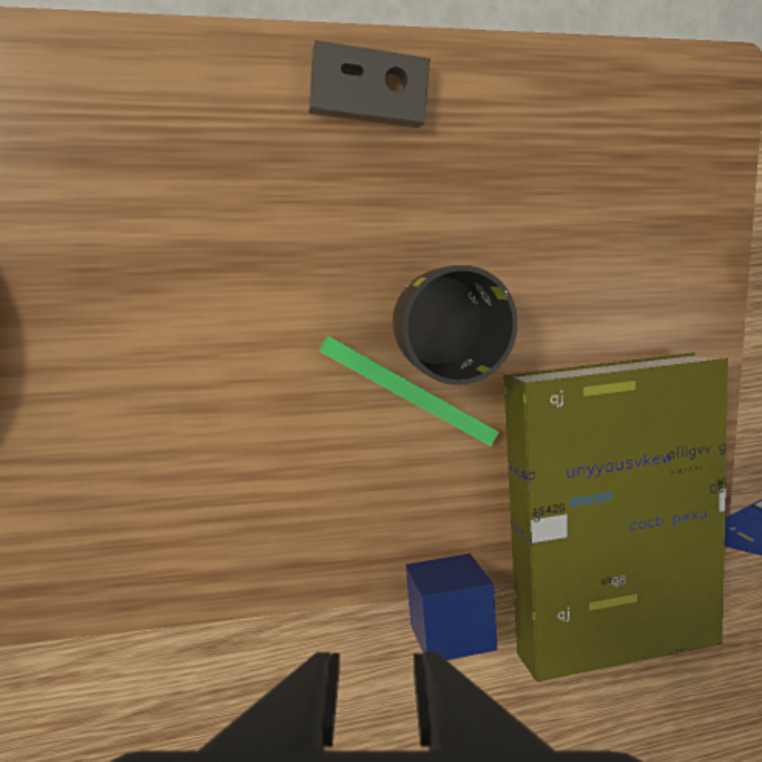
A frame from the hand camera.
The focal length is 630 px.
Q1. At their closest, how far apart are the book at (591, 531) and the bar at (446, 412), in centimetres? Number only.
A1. 0.9

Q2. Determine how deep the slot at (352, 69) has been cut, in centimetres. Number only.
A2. 0.9

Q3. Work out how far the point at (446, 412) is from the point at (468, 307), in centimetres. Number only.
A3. 6.5

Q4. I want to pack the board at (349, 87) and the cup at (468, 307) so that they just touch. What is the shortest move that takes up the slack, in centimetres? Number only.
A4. 8.0

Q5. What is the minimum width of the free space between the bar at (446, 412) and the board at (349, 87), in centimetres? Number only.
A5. 12.3

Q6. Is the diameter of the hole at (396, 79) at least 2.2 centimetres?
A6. no

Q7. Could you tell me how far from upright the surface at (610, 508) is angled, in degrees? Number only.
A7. 90

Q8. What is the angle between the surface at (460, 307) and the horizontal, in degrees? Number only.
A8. 0

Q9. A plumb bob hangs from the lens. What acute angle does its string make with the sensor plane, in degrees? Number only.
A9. 76

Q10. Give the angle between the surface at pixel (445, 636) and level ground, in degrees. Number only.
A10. 0

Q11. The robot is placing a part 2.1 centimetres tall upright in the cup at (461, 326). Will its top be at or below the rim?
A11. yes

